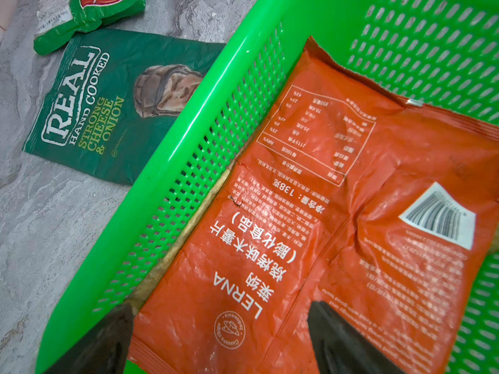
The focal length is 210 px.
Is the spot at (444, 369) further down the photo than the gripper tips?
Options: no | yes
yes
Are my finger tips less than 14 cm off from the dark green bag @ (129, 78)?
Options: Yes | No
No
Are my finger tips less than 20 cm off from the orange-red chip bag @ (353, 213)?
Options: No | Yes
Yes
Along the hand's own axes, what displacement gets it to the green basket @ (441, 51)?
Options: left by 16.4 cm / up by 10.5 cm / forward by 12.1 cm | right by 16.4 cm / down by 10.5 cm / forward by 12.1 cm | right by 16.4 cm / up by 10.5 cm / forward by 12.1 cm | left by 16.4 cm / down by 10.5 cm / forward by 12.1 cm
right by 16.4 cm / up by 10.5 cm / forward by 12.1 cm
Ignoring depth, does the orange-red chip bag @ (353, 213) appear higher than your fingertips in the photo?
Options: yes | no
yes
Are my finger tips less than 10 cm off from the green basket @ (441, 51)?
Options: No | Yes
No
